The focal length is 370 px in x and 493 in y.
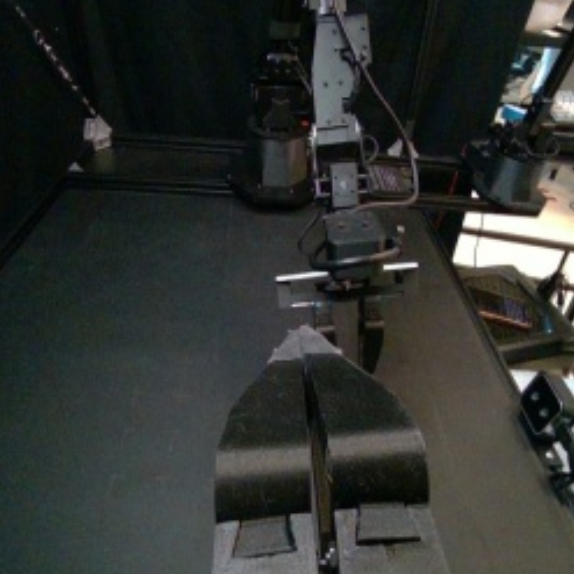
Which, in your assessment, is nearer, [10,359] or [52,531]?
[52,531]

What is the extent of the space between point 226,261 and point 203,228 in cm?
8.9

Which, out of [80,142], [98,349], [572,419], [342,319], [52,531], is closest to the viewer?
[52,531]

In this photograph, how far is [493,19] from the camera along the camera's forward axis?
0.806 meters

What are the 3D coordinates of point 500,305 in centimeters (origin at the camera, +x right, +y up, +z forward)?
(51.8, -3.4, 87.0)

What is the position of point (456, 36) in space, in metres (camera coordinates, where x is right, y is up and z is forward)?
(0.390, 0.432, 0.826)

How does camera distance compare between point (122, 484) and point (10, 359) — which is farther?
point (10, 359)

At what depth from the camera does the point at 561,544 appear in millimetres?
357

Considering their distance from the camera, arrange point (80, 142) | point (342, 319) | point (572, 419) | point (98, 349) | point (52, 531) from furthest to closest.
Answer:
1. point (80, 142)
2. point (342, 319)
3. point (98, 349)
4. point (572, 419)
5. point (52, 531)

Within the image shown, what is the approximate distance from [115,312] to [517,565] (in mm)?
526

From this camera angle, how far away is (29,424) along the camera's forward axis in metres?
0.398

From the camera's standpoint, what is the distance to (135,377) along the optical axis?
0.448 metres

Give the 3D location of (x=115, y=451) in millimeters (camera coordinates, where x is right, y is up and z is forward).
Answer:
(-183, -132, 385)

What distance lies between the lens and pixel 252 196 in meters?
0.721

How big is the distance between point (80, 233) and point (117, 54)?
38.4 cm

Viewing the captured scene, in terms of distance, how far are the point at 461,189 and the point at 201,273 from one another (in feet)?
2.419

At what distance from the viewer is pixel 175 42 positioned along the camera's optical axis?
819 mm

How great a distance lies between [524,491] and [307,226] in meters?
0.457

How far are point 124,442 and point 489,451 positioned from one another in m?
0.413

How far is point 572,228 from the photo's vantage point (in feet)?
8.340

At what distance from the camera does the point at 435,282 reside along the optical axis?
0.623 m

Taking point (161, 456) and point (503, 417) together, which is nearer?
point (161, 456)

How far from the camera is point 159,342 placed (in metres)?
0.487
